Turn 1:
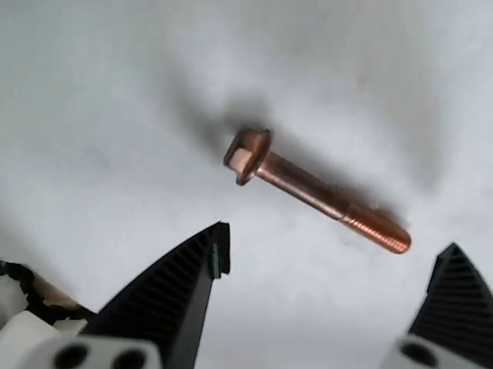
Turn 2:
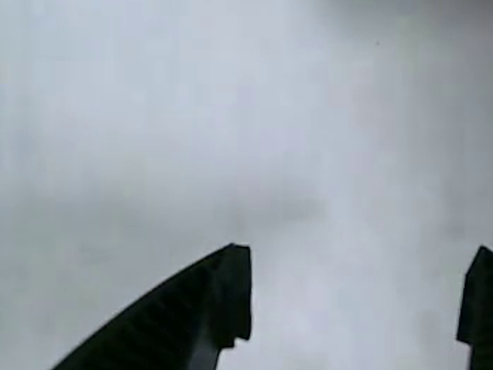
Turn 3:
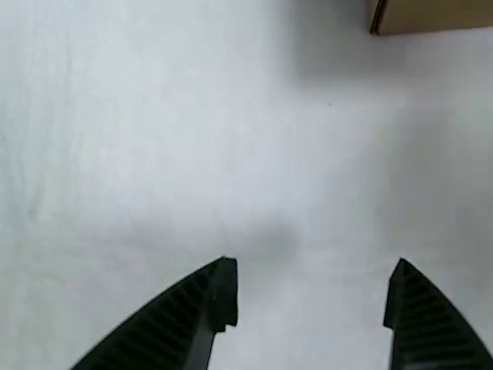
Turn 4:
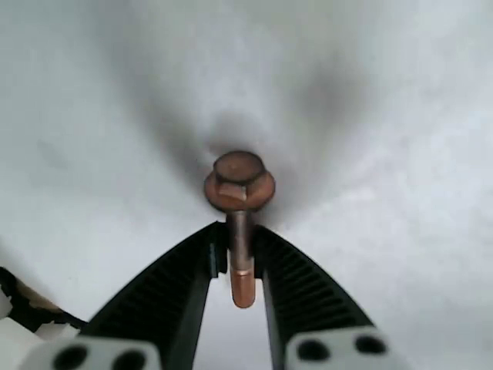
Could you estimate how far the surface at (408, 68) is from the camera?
8.8 centimeters.
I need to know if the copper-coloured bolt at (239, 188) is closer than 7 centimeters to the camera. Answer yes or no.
No.
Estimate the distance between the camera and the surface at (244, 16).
9.0 centimeters.
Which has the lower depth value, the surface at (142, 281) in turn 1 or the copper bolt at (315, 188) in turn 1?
The surface at (142, 281) in turn 1.
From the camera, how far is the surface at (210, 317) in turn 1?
20.6 centimeters.
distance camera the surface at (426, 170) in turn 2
17.8 centimeters.
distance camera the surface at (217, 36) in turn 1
11.2 centimeters.
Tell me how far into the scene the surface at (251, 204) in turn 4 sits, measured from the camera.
11.5 centimeters.
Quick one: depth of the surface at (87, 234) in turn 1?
18.6 centimeters.
